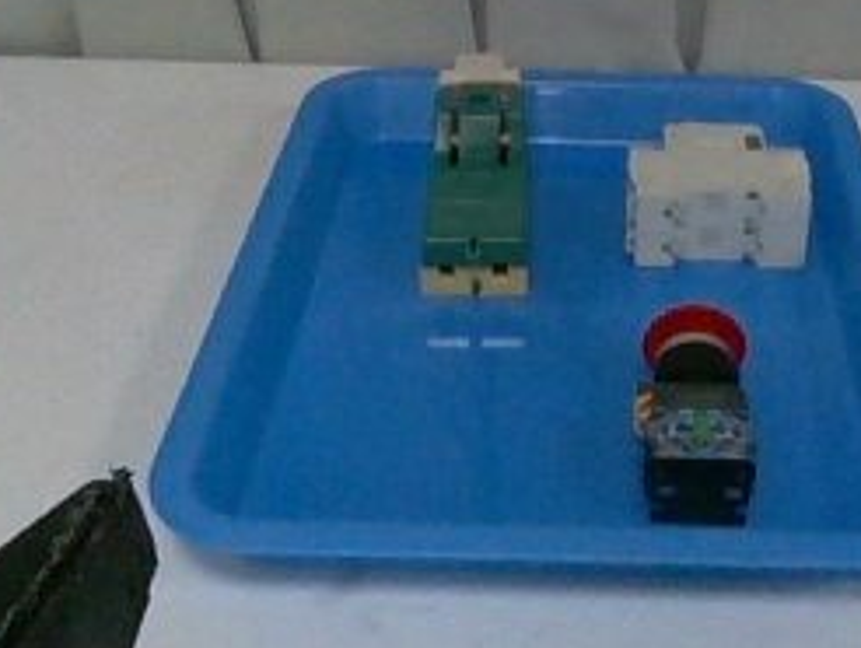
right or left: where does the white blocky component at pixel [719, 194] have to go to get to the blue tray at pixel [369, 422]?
left

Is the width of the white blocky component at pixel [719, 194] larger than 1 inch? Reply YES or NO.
YES

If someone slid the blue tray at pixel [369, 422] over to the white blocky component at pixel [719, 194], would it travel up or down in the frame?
up

